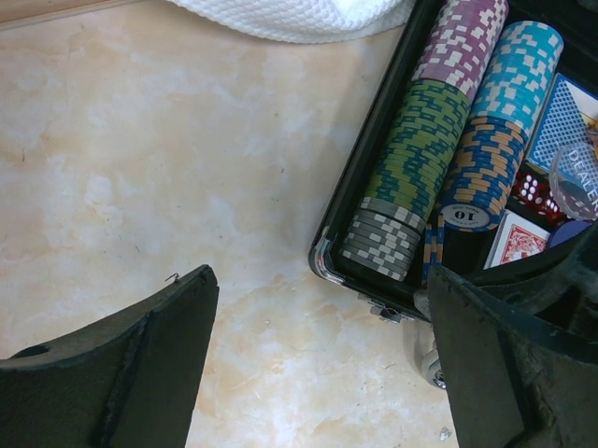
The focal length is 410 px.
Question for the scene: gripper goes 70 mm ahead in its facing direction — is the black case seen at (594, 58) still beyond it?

Yep.

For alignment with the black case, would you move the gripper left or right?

Right.

